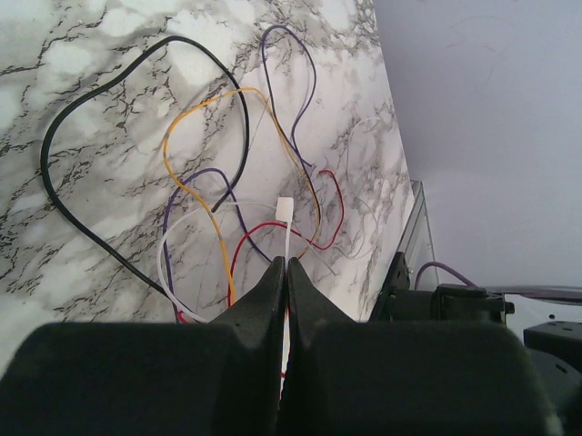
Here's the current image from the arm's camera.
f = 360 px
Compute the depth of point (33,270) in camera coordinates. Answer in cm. 14.5 centimetres
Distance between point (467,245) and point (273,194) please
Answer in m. 0.613 metres
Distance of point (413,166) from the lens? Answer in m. 0.708 metres
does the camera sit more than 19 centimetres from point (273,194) yep
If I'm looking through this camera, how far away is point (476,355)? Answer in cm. 3.2 centimetres
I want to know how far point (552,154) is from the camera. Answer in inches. 23.3 inches
